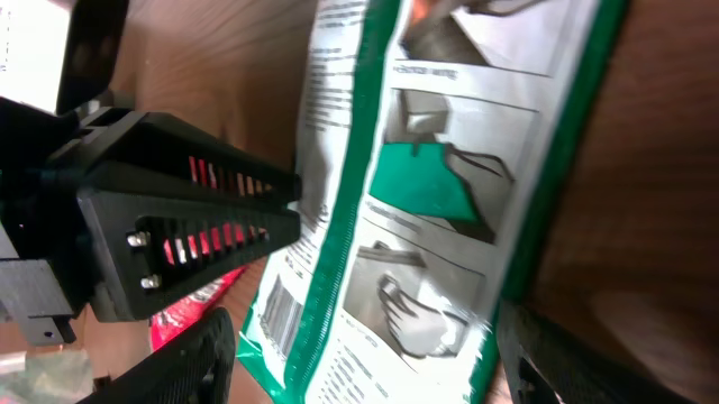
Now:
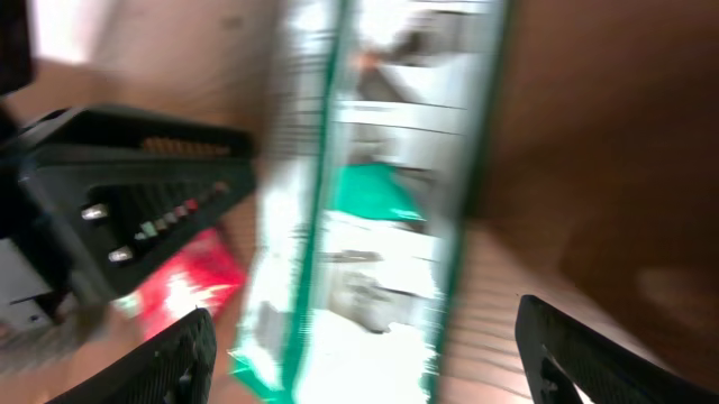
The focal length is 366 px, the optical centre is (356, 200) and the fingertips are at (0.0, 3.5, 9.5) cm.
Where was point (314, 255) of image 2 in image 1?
[342, 245]
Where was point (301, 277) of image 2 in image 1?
[324, 268]
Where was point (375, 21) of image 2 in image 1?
out of view
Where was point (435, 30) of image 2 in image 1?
out of view
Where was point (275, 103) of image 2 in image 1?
[315, 61]
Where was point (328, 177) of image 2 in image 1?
[369, 156]
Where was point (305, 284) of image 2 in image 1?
[328, 277]
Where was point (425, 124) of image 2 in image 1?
[492, 94]
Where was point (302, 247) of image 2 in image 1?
[328, 234]
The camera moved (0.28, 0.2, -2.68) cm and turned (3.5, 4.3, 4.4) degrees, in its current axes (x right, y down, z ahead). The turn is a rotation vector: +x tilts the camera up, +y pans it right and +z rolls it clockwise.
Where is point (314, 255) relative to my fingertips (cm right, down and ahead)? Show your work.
In image 1: (342, 245)
Lens distortion: small
Corrected for the turn = (342, 245) rotated by (-3.5, -4.3, -4.4) degrees = (319, 270)
Shift in y = 270 − 255 = 15 px
Pixels from centre = 270 − 200 = 70 px
Depth = (focal length × move down − pixels from centre × move ahead) ÷ shift = (366 × 0.2 − 70 × (-2.68)) ÷ 15 = (73.2 − (-187.6)) ÷ 15 = 260.8 ÷ 15 = 17.4 cm
Right of the camera = (x − centre x) × depth ÷ focal length = (314 − 356) × 17.4 ÷ 366 = -2.0 cm
Down from the camera = (y − centre y) × depth ÷ focal length = (255 − 200) × 17.4 ÷ 366 = 2.6 cm
From the fingertips = (right, down, depth) − fingertips = (-2.0, 2.6, 17.4) − (0.0, 3.5, 9.5) = (-2.0, -0.9, 7.9) cm
Would the fingertips close on that exact spot? no
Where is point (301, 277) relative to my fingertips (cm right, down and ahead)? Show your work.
In image 1: (324, 268)
Lens distortion: small
Corrected for the turn = (324, 268) rotated by (-3.5, -4.3, -4.4) degrees = (302, 296)
Shift in y = 296 − 277 = 19 px
Pixels from centre = 296 − 200 = 96 px
Depth = (focal length × move down − pixels from centre × move ahead) ÷ shift = (366 × 0.2 − 96 × (-2.68)) ÷ 19 = (73.2 − (-257.28)) ÷ 19 = 330.48 ÷ 19 = 17.4 cm
Right of the camera = (x − centre x) × depth ÷ focal length = (301 − 356) × 17.4 ÷ 366 = -2.6 cm
Down from the camera = (y − centre y) × depth ÷ focal length = (277 − 200) × 17.4 ÷ 366 = 3.7 cm
From the fingertips = (right, down, depth) − fingertips = (-2.6, 3.7, 17.4) − (0.0, 3.5, 9.5) = (-2.6, 0.2, 7.9) cm
Would the fingertips close on that exact spot? no
